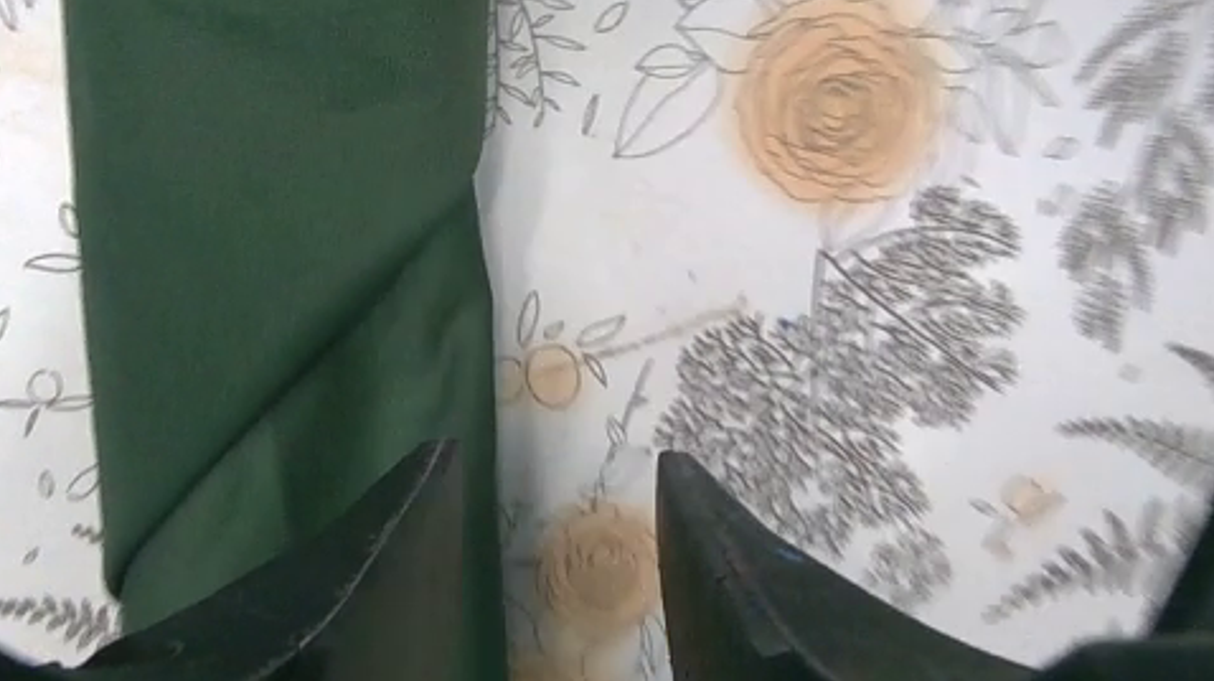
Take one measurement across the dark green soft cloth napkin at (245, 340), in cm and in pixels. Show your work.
True size ≈ 7.1 cm
Opposite edges: (89, 344), (488, 335)
Size in the image = sqrt((488 - 89)^2 + (344 - 335)^2) = 399 px
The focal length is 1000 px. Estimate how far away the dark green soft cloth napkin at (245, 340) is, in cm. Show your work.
Distance = focal length * true size / size in the image = 1000 * 7.1 / 399 = 17.8 cm
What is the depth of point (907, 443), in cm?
20.5
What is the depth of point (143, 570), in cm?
18.0
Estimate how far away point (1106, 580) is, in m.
0.211
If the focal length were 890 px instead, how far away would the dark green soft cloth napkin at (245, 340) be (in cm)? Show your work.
Distance = focal length * true size / size in the image = 890 * 7.1 / 399 = 15.8 cm
